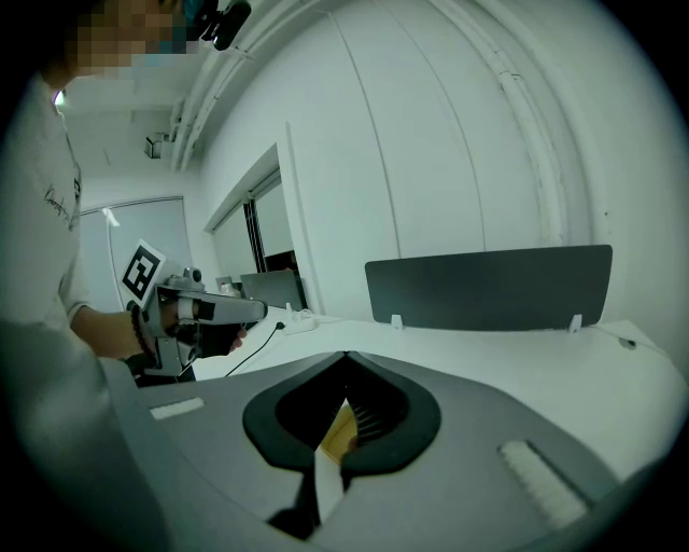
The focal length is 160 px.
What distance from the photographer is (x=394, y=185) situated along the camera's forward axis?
0.537 metres

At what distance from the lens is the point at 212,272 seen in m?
2.004

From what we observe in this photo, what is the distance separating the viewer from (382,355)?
1.434 feet

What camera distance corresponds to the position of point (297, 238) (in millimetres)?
824

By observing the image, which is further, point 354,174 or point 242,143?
point 242,143

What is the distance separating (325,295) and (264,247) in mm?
872

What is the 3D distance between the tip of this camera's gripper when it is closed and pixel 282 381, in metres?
0.046

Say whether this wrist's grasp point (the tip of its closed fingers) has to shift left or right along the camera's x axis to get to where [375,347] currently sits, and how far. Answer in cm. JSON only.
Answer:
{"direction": "right", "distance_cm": 9.7}

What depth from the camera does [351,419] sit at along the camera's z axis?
0.828 feet

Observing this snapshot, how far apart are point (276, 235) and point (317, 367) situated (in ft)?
4.260

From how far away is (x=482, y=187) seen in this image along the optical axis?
0.385 meters

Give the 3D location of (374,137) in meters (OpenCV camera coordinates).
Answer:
(0.108, -0.526, 0.517)

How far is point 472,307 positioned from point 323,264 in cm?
64.6

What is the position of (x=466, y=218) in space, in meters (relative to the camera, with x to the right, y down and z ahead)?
(0.389, -0.178, 0.439)

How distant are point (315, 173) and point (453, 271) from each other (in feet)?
2.325

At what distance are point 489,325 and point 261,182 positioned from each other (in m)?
1.638

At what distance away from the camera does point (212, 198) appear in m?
1.503

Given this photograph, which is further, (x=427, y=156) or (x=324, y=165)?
(x=324, y=165)

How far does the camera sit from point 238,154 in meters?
1.011

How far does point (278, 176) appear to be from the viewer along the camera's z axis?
105.1cm

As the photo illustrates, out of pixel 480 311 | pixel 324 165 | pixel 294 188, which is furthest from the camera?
pixel 294 188

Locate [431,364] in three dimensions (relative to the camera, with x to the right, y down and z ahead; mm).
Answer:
(216, 233, 354)

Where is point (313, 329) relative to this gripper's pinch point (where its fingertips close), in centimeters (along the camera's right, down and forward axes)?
(-13.0, 18.4, 55.3)

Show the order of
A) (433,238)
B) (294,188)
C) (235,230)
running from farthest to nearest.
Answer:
(235,230)
(294,188)
(433,238)

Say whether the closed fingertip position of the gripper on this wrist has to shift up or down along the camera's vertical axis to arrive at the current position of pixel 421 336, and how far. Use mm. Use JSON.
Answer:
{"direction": "down", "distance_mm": 150}

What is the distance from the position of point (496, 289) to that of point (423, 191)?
1.253 ft
